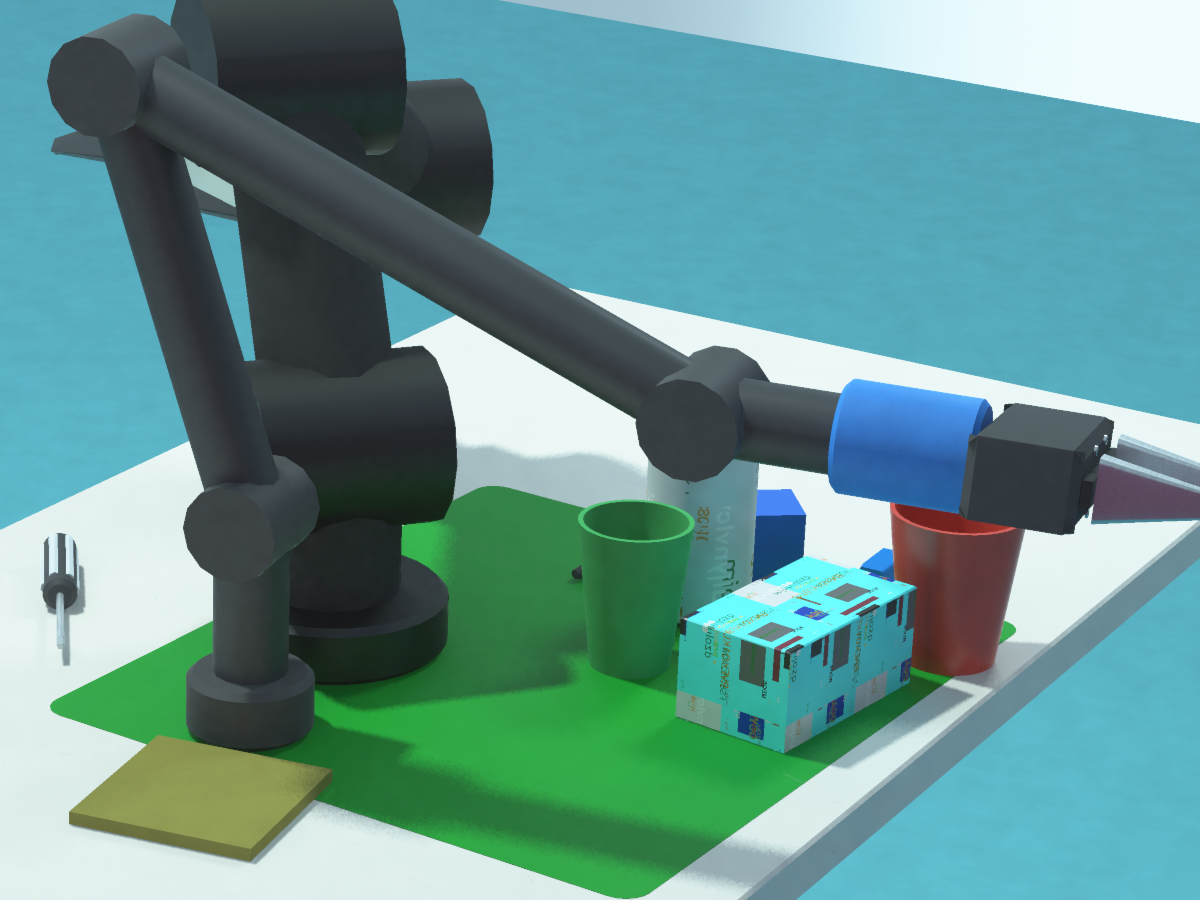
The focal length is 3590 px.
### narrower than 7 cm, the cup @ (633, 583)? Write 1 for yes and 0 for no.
1

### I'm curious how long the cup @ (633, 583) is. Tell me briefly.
Roughly 10 cm at its longest.

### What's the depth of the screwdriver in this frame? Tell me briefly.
It's roughly 212 cm from the lens.

